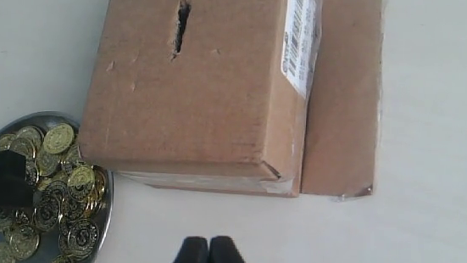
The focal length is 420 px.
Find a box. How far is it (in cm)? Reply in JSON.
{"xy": [195, 106], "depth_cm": 25.1}
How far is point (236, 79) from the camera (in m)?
0.246
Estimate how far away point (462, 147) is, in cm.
28.8
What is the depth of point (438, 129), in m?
0.297
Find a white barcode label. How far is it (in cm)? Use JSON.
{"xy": [301, 2], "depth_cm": 28.2}
